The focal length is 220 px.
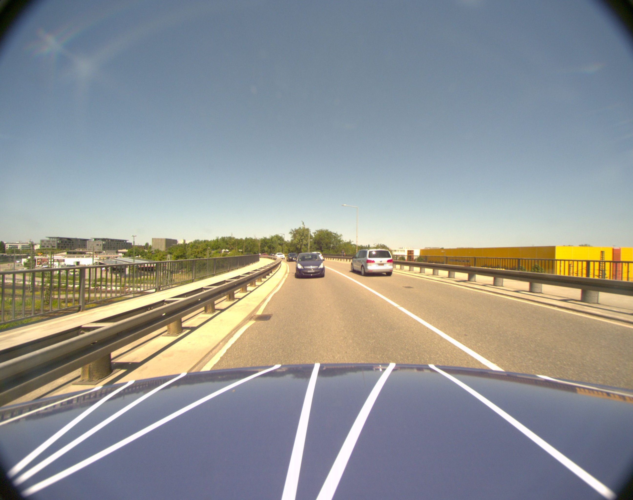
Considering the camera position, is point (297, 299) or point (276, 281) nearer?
point (297, 299)

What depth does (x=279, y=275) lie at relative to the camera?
48.9 ft

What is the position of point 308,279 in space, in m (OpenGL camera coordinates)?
(-0.53, -1.58, -13.02)

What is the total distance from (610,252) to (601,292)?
12354cm

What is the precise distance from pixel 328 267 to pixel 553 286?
16.1 meters

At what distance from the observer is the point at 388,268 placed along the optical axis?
11.9 meters

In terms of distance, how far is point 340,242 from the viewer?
6509cm

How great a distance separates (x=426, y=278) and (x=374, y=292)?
16.8 feet

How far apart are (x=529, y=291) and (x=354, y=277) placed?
314 inches

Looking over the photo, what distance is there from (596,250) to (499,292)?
118 meters

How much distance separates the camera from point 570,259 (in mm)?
79045

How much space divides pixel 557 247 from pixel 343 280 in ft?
351

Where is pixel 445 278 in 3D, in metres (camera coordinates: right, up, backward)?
(6.90, -1.42, -11.98)

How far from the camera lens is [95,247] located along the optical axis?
54343 millimetres

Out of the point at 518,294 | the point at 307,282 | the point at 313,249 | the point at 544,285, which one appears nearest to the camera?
the point at 544,285

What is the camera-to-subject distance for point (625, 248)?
79.9 meters

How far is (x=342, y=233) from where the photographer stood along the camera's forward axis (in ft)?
219

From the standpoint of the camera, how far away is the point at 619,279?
6866mm

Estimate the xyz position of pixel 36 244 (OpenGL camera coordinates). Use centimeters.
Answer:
(-6226, 166, -4917)

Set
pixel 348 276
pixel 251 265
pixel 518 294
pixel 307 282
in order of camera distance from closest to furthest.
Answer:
pixel 518 294 → pixel 307 282 → pixel 348 276 → pixel 251 265

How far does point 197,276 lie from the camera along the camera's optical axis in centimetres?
1008

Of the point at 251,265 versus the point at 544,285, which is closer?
the point at 544,285

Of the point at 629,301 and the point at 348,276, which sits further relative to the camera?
the point at 348,276
